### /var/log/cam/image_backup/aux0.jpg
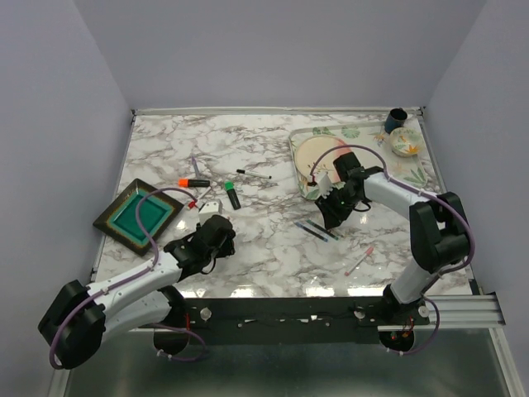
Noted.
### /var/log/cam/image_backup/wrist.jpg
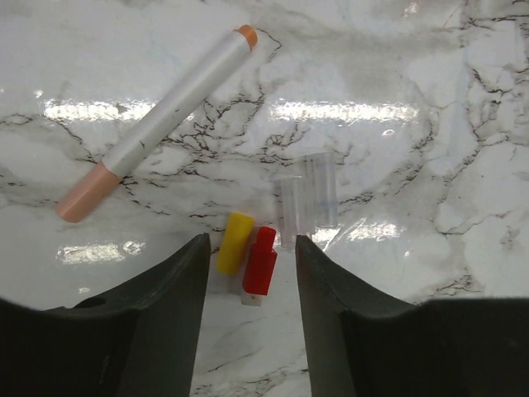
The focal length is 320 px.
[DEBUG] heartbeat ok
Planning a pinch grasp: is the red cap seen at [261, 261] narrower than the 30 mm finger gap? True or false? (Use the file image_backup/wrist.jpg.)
true
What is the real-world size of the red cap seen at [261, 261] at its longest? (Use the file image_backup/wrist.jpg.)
35 mm
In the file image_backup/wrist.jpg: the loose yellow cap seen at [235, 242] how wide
13 mm
